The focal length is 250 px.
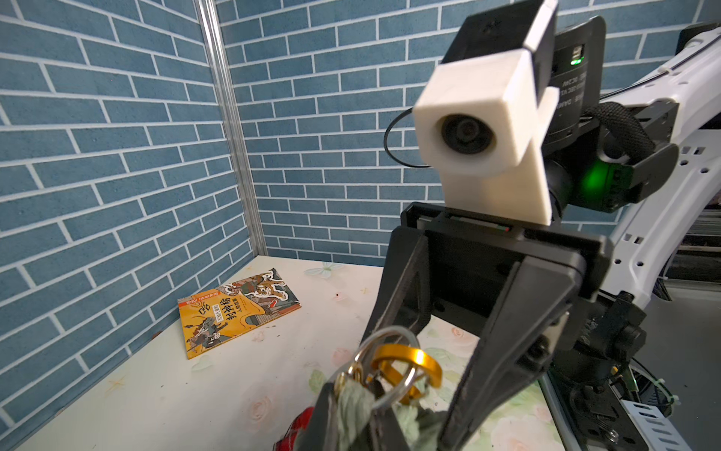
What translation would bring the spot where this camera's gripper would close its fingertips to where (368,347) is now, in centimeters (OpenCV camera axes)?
(0.6, -0.9, 1.1)

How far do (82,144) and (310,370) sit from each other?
0.52 meters

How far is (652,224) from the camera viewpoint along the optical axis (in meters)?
0.29

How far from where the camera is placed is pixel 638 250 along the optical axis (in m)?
0.30

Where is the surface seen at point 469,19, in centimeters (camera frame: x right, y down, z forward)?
(4.2, -7.5, 9.1)

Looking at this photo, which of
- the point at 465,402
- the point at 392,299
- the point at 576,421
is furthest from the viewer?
the point at 576,421

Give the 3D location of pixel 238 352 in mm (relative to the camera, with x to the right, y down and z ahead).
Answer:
(-212, 192, 471)

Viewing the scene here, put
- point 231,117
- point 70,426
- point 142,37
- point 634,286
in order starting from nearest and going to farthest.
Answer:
point 634,286 → point 70,426 → point 142,37 → point 231,117

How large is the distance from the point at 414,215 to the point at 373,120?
526 mm

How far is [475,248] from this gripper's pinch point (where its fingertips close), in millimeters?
83

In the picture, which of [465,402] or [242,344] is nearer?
[465,402]

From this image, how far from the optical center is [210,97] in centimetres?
65.5

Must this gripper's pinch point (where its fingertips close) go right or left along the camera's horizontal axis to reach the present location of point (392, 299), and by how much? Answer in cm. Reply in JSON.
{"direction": "right", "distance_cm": 1.9}

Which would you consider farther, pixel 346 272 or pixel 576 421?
pixel 346 272

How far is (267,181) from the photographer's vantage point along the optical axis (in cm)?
76.5

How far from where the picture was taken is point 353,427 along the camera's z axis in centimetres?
7.7

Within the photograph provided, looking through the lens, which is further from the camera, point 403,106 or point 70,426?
point 403,106

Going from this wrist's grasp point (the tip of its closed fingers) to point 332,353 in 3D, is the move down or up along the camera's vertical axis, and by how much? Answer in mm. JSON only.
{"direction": "down", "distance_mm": 138}

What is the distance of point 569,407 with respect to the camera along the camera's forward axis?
34.0 cm

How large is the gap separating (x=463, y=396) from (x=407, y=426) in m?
0.02

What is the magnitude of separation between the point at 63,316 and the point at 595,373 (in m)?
0.81

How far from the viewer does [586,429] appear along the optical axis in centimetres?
32.0

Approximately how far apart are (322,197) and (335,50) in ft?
1.10

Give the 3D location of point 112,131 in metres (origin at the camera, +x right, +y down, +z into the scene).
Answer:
(-0.436, -0.189, 0.460)

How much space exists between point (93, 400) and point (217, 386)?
0.640ft

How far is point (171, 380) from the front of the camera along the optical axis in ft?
1.40

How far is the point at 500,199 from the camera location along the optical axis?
0.12 meters
